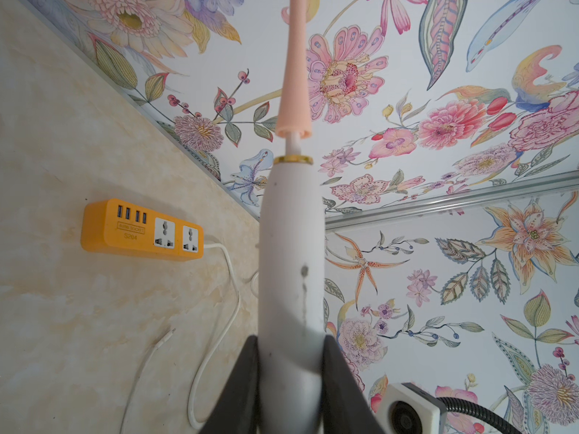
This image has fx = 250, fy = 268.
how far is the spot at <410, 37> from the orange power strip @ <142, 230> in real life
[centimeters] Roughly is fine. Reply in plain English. The straight-line distance between the orange power strip @ <142, 230> and the spot at <410, 37> is 41 cm.
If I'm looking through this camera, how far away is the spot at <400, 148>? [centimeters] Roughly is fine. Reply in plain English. Relative to the camera, the spot at <400, 148> sits at a depth of 52 cm.
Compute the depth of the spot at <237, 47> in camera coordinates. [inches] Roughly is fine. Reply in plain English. In this image, the depth of the spot at <237, 47> is roughly 12 in.
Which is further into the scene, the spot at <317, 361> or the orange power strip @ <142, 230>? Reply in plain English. Between the spot at <317, 361> and the orange power strip @ <142, 230>, the object deeper in the scene is the orange power strip @ <142, 230>.
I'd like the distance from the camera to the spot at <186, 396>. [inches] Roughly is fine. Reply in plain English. Looking through the camera, the spot at <186, 396> is about 14 in away.
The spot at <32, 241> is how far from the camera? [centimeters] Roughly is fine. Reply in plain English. The estimated depth of the spot at <32, 241> from the camera is 21 cm.
